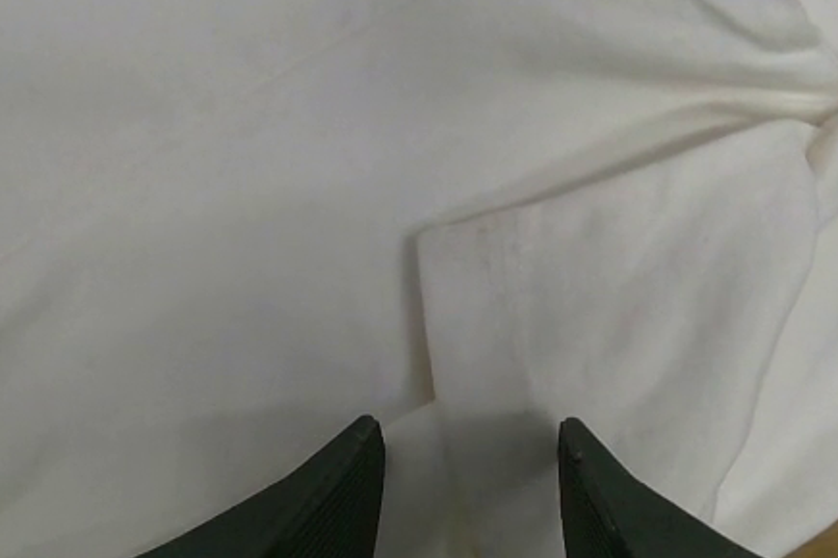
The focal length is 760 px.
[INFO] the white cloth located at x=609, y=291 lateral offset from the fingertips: 1.2 inches right.
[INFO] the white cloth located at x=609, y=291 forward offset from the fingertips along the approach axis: 1.3 inches.
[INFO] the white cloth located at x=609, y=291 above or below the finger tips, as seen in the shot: Above.
